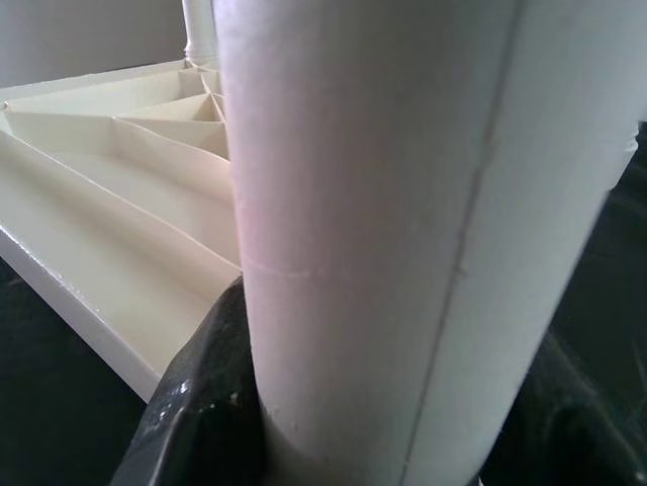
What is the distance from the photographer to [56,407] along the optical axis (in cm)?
15.6

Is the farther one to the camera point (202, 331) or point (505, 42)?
point (202, 331)

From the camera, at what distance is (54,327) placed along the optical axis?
17.9cm

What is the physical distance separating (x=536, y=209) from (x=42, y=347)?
0.20 metres

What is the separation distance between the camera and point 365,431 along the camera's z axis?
0.05 metres

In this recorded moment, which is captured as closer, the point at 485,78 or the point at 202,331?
the point at 485,78

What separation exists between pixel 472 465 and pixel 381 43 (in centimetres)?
5.8

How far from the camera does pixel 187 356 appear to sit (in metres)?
0.06

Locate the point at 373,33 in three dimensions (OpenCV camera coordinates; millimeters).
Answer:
(5, -21, 43)

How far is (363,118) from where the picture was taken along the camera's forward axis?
0.155 feet

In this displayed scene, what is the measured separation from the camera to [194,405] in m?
0.05

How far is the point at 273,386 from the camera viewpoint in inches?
2.21

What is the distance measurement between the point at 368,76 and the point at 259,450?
2.11 inches

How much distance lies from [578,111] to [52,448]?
0.18 metres

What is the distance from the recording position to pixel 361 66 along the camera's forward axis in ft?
0.15

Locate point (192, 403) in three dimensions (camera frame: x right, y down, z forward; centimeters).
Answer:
(-1.7, 2.2, 5.4)

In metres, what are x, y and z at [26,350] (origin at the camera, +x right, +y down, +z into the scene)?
(-0.125, 0.048, 0.173)

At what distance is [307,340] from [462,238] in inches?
0.92

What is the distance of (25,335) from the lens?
0.18 m
